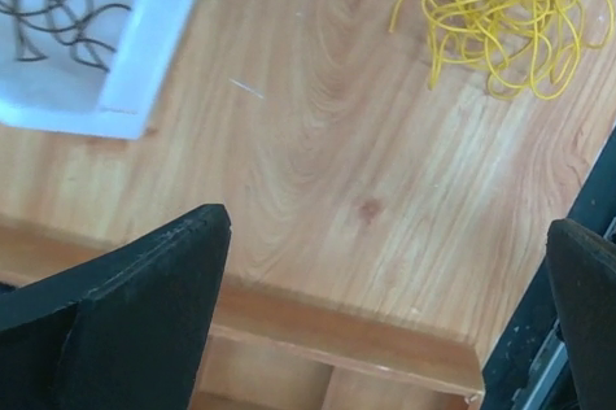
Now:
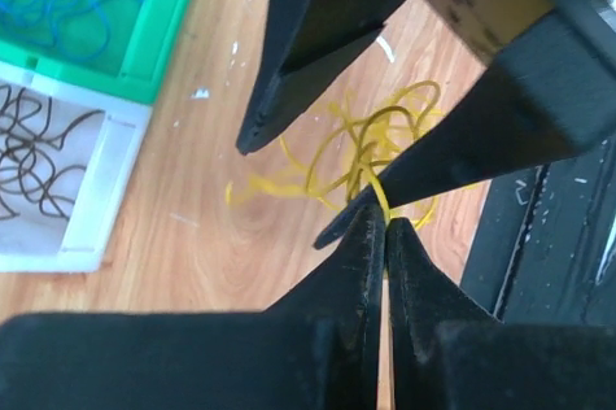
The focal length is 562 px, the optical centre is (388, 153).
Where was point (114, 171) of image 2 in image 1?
[167, 16]
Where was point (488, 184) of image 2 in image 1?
out of view
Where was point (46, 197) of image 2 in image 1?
[80, 40]
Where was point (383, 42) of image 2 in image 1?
out of view
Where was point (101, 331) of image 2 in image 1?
on the gripper
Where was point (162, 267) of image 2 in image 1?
[217, 143]
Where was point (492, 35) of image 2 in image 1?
moved
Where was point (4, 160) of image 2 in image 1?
out of view
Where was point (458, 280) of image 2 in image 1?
[571, 203]
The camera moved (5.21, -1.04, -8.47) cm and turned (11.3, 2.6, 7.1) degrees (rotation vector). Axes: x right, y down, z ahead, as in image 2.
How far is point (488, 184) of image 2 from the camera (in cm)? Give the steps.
Same point in image 1: out of view, so can't triangulate
Depth ≈ 42.6 cm
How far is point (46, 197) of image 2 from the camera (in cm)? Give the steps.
Same point in image 1: (80, 40)
Lens distortion: small
Corrected for the turn = (80, 40) rotated by (-11.3, -2.6, -7.1) degrees = (45, 191)
Shift in y = 191 − 197 = -6 px, too small to triangulate
Depth ≈ 39.3 cm
